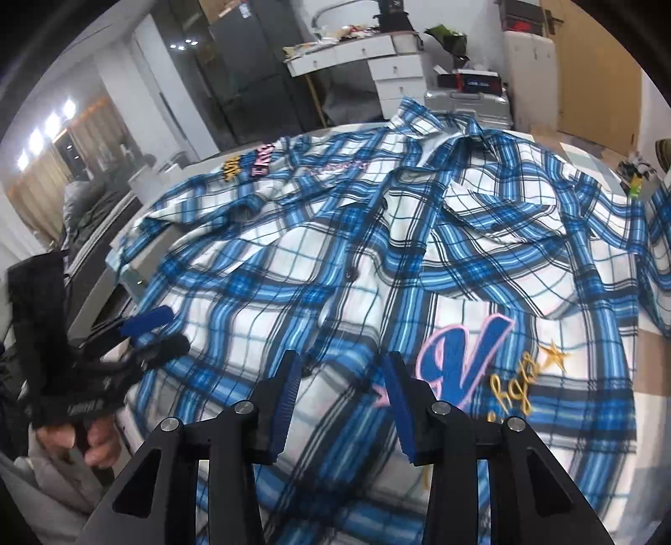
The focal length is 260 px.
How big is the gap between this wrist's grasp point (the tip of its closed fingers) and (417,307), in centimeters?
7.3

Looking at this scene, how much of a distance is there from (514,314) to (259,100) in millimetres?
2139

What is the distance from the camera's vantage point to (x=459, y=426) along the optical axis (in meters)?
0.065

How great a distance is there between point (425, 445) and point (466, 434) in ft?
0.041

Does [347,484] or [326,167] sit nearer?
[347,484]

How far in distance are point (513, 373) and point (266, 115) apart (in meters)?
2.174

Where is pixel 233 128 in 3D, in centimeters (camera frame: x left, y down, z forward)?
(102.3, -149.0, 190.5)

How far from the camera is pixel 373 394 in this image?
149 mm

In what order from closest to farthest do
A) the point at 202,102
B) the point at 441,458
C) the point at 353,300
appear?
the point at 441,458 < the point at 353,300 < the point at 202,102

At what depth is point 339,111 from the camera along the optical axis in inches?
57.31

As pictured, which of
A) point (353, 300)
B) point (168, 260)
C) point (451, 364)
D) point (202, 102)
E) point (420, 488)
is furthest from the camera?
point (202, 102)

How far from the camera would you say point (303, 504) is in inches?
4.34

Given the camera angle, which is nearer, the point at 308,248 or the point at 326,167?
the point at 308,248

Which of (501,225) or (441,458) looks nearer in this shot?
(441,458)

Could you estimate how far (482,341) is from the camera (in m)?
0.152

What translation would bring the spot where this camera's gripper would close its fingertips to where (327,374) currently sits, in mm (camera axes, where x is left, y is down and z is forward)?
(11, 16, 26)

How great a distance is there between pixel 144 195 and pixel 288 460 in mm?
1232

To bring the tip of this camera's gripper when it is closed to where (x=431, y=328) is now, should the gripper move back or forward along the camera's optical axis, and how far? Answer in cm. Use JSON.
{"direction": "forward", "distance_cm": 3.6}

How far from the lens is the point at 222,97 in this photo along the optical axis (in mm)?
1601

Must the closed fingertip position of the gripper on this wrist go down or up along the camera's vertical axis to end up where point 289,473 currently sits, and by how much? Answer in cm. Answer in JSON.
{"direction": "down", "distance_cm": 7.4}

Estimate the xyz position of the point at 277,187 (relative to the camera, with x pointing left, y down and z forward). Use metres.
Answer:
(0.087, -0.133, 0.315)

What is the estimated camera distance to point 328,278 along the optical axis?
0.652ft

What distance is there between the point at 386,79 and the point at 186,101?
2010mm

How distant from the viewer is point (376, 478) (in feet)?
0.382

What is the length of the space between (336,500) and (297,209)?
0.268 meters

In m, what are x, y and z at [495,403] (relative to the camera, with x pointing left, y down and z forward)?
(-0.092, 0.070, 0.127)

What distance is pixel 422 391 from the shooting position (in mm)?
87
